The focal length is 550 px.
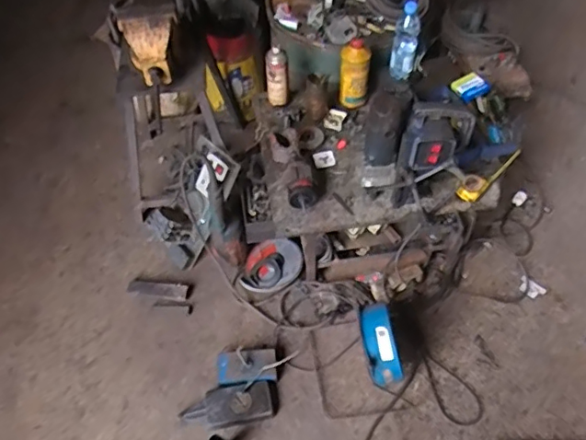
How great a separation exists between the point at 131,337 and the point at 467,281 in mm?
976

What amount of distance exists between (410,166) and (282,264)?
19.96 inches

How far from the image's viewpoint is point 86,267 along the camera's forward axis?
1667mm

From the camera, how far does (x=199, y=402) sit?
1.407 meters

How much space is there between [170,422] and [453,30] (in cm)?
143.2

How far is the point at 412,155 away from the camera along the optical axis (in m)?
1.279

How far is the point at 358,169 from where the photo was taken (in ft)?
4.894

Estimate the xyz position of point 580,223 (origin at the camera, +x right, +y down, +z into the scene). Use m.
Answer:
(0.892, 0.010, 1.721)

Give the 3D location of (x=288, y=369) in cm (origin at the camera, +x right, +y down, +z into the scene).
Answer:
(-1.2, 39.8, 147.6)

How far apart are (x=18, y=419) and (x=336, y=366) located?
831mm

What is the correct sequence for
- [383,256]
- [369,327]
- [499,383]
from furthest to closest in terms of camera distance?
1. [383,256]
2. [499,383]
3. [369,327]

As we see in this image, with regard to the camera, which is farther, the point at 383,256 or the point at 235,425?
the point at 383,256

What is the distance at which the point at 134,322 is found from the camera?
1548 millimetres

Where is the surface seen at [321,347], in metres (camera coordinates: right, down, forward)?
(0.078, 0.348, 1.515)

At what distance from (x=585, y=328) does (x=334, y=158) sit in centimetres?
83.2

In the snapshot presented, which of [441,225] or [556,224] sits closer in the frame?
[441,225]

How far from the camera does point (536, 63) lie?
2127mm

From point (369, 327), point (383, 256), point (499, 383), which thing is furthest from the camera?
point (383, 256)

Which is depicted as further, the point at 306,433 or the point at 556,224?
the point at 556,224

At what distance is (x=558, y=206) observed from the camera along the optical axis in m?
1.757

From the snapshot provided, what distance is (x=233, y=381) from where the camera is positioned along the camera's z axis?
56.10 inches

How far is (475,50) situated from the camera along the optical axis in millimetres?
1725

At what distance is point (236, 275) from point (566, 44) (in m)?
1.621
